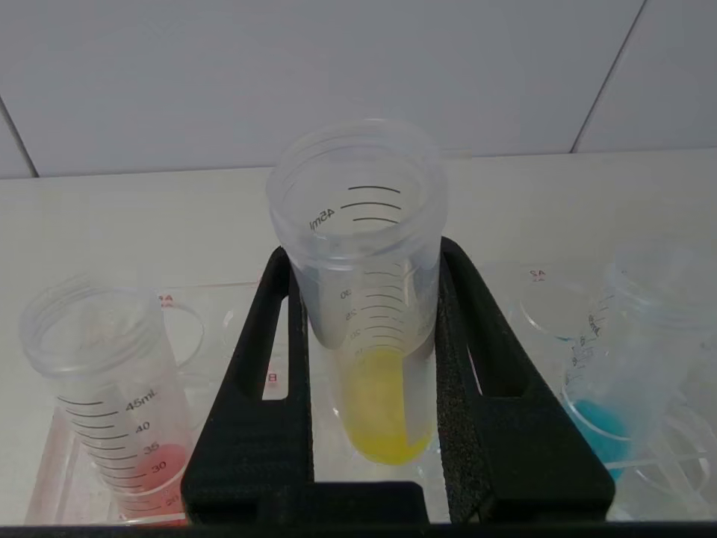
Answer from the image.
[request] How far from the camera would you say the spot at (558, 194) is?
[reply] Looks like 346 mm.
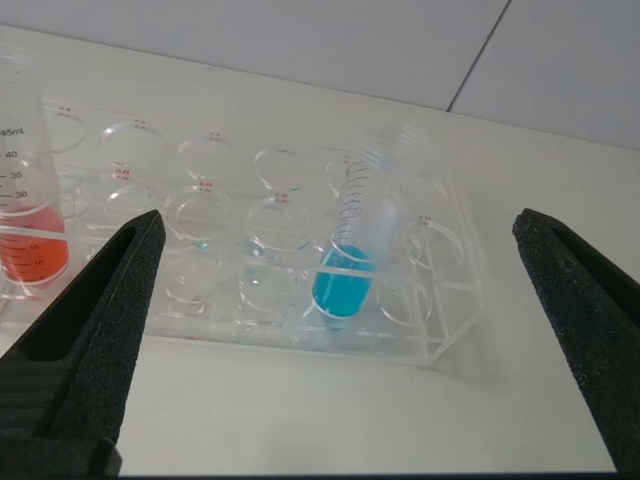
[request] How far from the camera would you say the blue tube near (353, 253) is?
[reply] Looks like 214 mm.
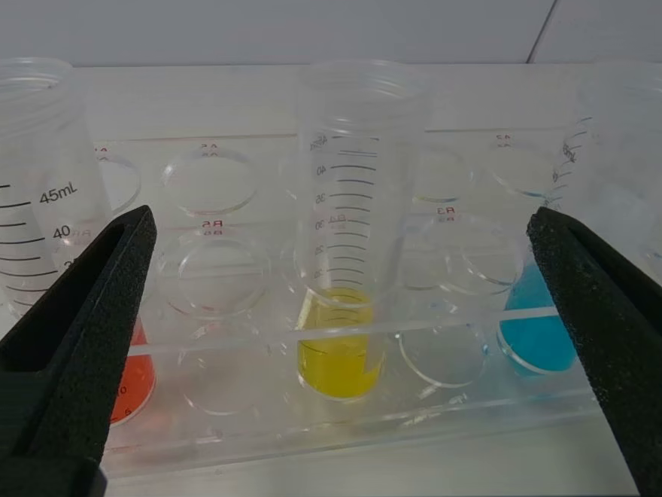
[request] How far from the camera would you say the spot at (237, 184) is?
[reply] Looks like 255 mm.
